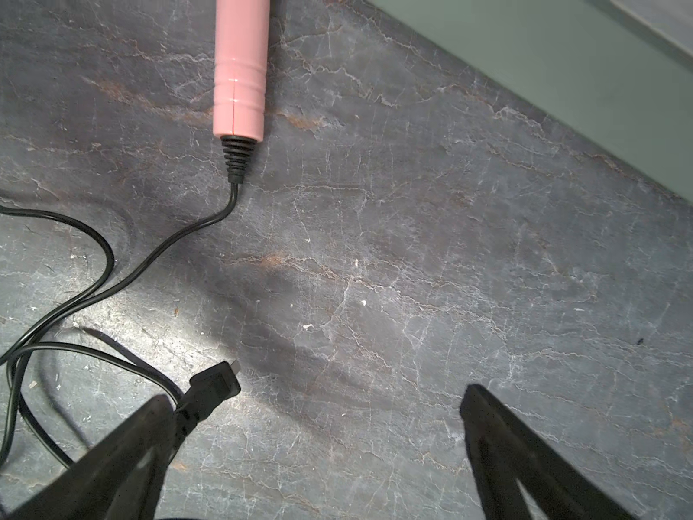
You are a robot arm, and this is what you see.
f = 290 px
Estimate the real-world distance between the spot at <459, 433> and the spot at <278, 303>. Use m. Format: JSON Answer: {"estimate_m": 0.177}
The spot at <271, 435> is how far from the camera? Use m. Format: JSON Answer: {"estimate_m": 0.229}
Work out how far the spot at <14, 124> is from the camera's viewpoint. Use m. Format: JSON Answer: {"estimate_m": 0.180}
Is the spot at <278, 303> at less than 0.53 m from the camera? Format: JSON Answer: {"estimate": true}
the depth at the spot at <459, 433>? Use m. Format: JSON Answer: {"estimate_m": 0.253}
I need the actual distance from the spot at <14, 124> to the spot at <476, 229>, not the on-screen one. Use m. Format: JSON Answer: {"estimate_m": 0.352}
